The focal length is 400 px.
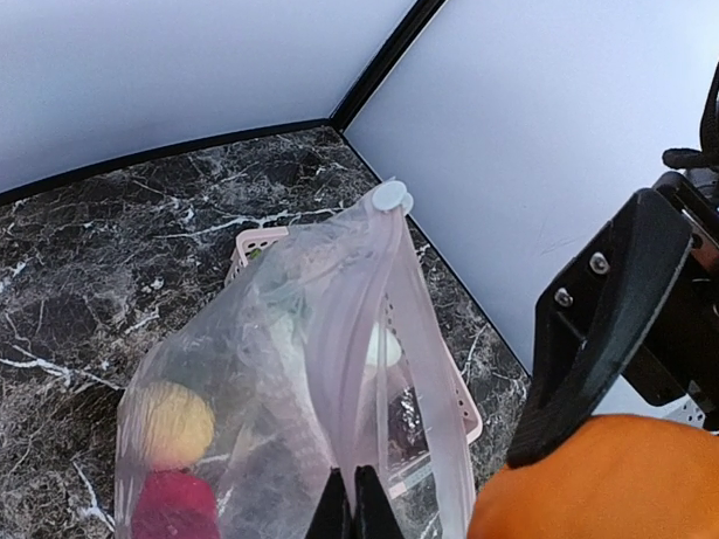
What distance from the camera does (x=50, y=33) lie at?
0.825 feet

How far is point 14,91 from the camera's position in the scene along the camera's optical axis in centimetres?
26.7

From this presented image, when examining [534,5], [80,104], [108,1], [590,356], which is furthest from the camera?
[534,5]

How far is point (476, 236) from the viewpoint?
729 millimetres

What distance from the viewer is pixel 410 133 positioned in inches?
28.90

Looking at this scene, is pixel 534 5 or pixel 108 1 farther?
pixel 534 5

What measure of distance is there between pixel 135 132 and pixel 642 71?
0.732 m

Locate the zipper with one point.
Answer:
(354, 360)

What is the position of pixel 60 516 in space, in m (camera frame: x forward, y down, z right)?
(0.227, 0.210, -0.251)

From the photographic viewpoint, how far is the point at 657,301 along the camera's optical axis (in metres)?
0.080

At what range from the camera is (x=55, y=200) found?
0.364 metres

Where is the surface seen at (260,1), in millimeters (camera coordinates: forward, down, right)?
(408, -330, -119)

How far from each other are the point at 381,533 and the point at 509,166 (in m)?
0.673

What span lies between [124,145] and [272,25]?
256 mm

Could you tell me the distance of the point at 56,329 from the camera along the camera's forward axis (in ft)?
1.009

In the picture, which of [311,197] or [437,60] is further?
[437,60]

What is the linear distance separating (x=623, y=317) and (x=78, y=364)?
1.327 feet

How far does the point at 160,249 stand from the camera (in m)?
0.418
